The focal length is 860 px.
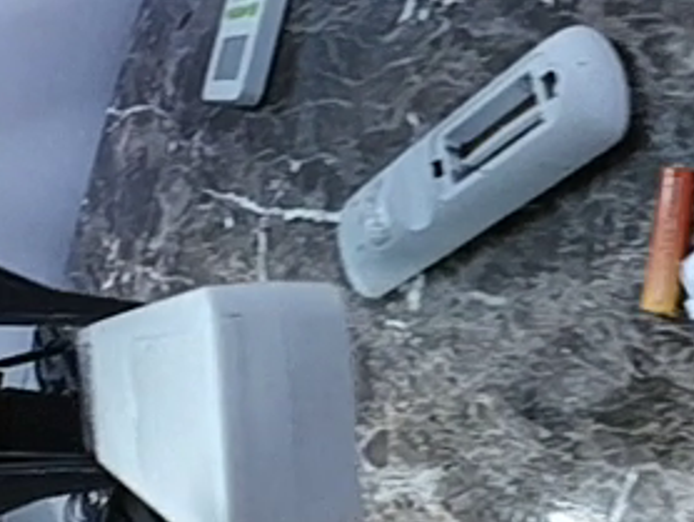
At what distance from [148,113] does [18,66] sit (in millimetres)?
174

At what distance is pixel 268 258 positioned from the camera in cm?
44.0

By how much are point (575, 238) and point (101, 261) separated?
0.49 m

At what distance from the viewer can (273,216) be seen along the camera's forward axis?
44.2 centimetres

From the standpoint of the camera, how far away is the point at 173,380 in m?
0.12

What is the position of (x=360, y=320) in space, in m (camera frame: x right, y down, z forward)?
(0.006, 0.025, 0.363)

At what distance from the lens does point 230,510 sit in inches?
4.04

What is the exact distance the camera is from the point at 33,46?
71.9cm

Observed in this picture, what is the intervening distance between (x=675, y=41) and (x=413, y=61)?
0.451 ft

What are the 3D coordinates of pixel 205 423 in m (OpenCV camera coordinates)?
(-0.018, 0.020, 0.106)

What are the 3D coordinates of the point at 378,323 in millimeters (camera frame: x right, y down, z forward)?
(13, 26, 352)

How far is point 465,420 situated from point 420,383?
1.14 inches

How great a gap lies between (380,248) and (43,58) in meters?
0.52

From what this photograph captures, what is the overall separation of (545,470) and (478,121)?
0.397ft

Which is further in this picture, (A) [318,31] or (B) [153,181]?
(B) [153,181]

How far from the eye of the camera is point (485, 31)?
32.5 centimetres

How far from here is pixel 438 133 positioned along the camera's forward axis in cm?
30.8

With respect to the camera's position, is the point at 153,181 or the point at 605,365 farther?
the point at 153,181

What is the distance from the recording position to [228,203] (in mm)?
489

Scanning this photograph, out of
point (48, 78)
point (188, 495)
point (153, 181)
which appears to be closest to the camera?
point (188, 495)

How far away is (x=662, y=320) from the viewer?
238 millimetres

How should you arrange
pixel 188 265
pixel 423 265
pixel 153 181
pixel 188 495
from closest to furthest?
1. pixel 188 495
2. pixel 423 265
3. pixel 188 265
4. pixel 153 181

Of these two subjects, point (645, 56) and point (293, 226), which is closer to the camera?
point (645, 56)
